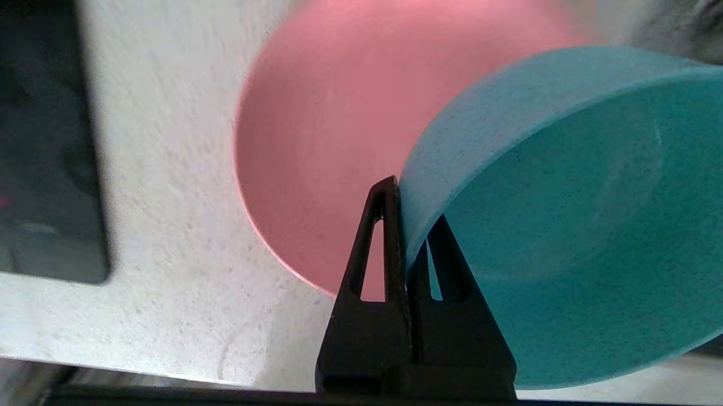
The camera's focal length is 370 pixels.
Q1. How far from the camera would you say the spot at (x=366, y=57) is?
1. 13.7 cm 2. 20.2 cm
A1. 2

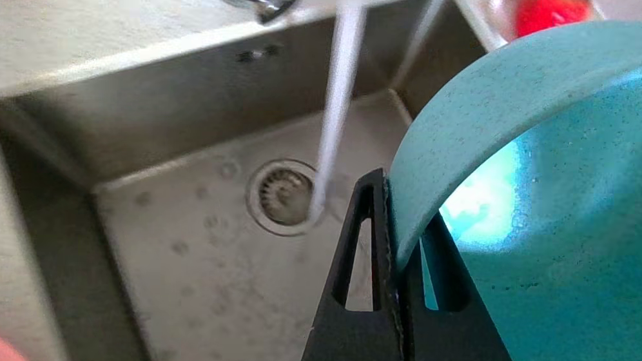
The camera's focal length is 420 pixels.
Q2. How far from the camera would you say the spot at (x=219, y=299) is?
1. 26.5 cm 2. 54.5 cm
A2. 2

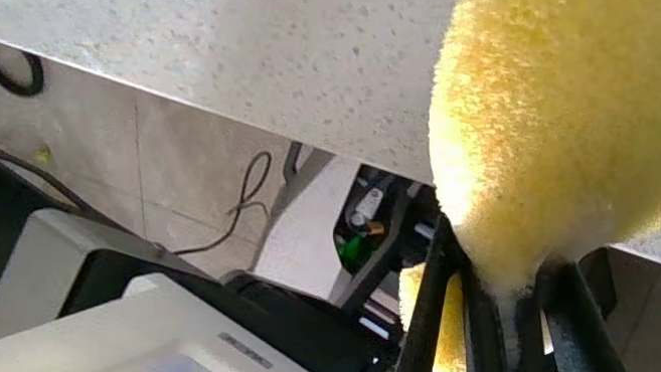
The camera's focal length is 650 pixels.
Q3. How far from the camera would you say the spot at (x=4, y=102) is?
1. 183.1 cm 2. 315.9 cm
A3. 1

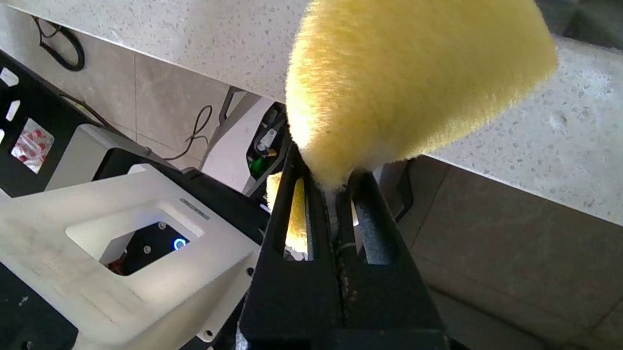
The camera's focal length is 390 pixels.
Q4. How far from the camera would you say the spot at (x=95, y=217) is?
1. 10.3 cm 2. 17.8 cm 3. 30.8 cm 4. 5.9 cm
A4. 3

